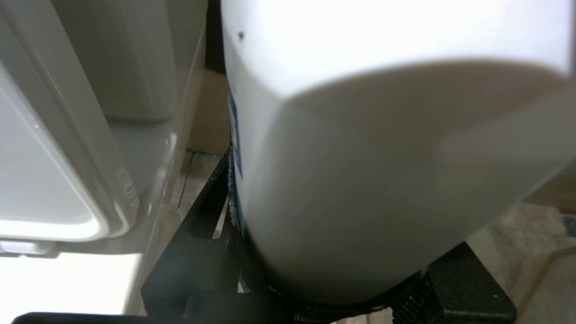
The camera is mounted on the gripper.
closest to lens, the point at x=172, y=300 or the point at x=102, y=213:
The point at x=172, y=300
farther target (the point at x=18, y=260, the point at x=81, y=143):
The point at x=18, y=260
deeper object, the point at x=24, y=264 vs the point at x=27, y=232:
The point at x=24, y=264
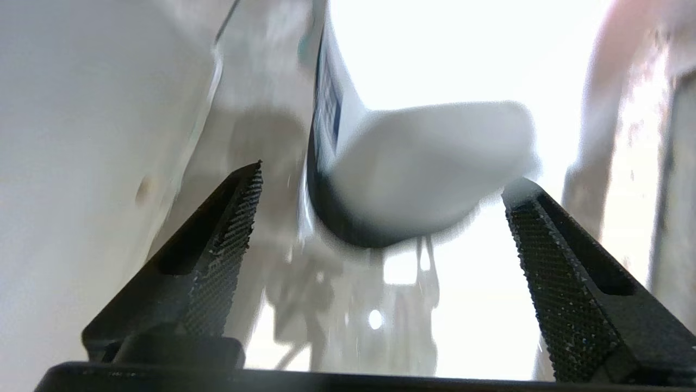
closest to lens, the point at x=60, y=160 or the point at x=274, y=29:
The point at x=60, y=160
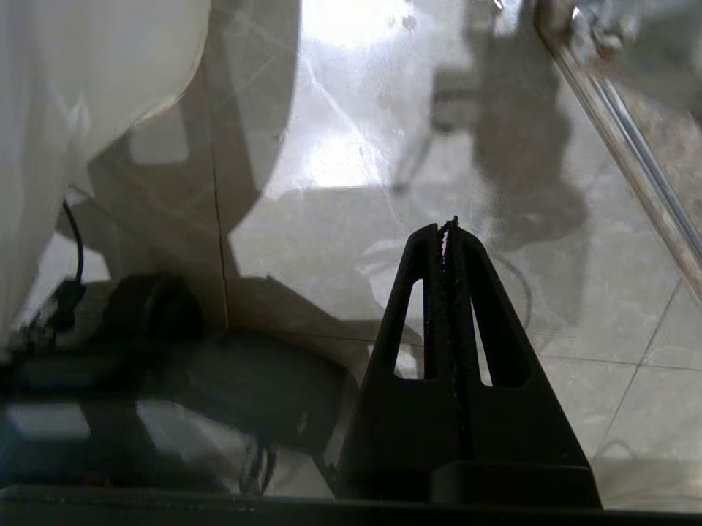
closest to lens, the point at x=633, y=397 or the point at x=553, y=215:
The point at x=553, y=215
